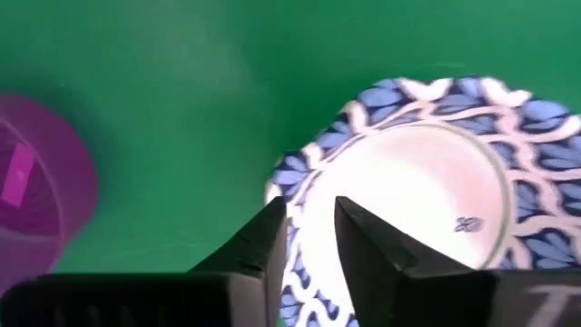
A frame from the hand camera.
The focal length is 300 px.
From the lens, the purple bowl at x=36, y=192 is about 0.200 meters away.
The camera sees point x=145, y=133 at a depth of 0.188 meters.
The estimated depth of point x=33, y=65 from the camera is 0.181 meters.
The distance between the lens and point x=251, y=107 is 0.181 meters.
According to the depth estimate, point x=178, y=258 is 0.211 meters from the camera.
